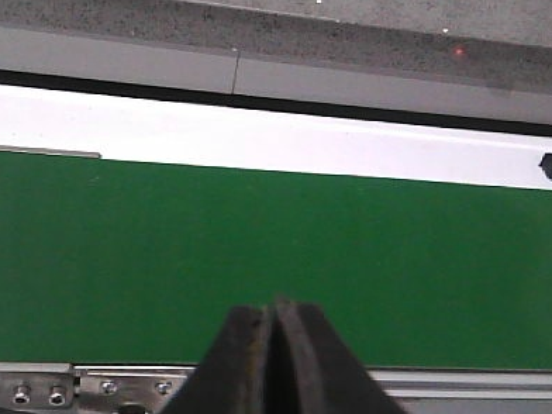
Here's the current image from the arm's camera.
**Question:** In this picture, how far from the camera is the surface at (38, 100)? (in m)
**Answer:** The depth is 0.572 meters.

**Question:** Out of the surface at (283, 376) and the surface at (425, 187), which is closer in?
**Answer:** Going with the surface at (283, 376).

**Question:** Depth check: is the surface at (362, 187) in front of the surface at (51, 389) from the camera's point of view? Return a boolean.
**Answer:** False

